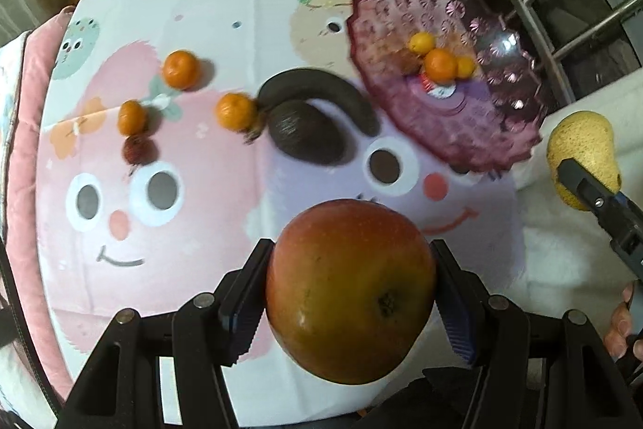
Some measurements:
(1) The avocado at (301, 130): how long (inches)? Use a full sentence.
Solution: In real life, the avocado at (301, 130) is about 3.3 inches long.
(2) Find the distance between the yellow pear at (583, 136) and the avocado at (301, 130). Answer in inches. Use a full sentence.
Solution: From the yellow pear at (583, 136) to the avocado at (301, 130) it is 9.0 inches.
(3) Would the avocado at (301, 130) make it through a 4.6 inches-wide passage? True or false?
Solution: true
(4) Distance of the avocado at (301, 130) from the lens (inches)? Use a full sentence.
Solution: The avocado at (301, 130) sits 10.1 inches from the camera.
